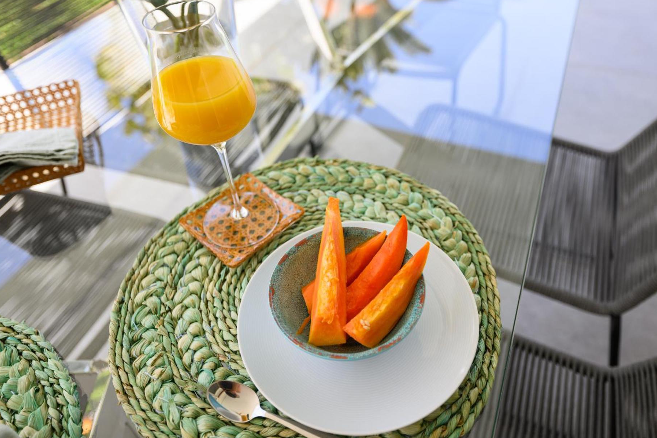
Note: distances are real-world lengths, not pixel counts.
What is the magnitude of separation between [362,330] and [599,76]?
1.96m

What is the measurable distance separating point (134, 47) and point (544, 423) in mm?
1013

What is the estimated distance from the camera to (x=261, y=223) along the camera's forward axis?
0.64 m

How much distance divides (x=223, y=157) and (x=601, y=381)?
69 cm

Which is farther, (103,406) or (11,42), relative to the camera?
(11,42)

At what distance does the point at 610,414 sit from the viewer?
77cm

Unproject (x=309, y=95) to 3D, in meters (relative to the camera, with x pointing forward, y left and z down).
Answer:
(0.96, 0.04, -0.23)

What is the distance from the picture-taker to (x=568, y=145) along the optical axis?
45.4 inches

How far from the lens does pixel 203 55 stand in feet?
1.84

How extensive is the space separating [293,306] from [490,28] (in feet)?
2.85

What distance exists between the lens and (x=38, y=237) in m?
0.70

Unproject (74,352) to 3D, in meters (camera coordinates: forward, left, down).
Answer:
(0.57, 0.29, 0.15)

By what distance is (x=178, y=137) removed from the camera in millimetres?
621

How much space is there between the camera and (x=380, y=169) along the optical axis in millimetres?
715

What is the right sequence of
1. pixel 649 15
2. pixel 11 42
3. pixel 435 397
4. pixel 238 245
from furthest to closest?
pixel 649 15 > pixel 11 42 > pixel 238 245 > pixel 435 397

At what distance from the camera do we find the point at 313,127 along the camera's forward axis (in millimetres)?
880

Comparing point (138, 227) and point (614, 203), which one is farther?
point (614, 203)

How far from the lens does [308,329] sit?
487 mm

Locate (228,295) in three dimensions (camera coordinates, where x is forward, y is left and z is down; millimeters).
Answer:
(576, 114, 88)

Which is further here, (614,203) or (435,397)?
(614,203)

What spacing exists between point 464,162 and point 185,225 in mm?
459

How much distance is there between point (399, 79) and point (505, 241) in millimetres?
443

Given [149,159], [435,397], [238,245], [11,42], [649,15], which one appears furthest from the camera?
[649,15]
